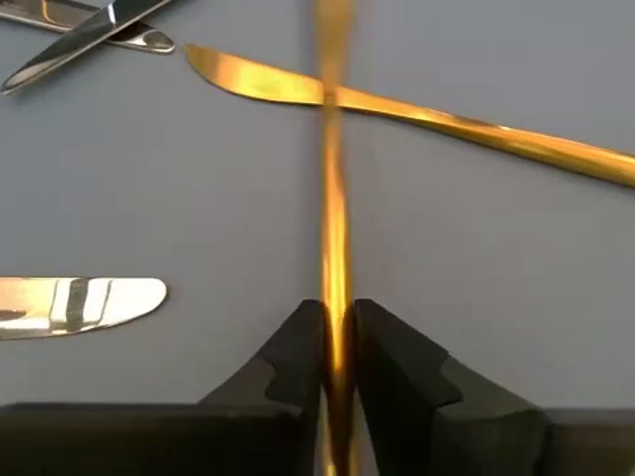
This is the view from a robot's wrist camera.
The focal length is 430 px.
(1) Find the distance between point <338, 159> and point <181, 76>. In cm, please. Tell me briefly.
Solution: As the crow flies, point <338, 159> to point <181, 76> is 5.9 cm.
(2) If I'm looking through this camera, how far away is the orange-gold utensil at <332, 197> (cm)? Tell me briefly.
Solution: The depth of the orange-gold utensil at <332, 197> is 12.5 cm.
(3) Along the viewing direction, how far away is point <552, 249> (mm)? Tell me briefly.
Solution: From where the picture was taken, point <552, 249> is about 123 mm away.
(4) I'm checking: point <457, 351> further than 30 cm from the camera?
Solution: no
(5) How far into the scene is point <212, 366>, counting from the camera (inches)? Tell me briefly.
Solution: From the viewpoint of this photo, point <212, 366> is 4.1 in away.
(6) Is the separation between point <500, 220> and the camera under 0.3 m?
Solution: yes
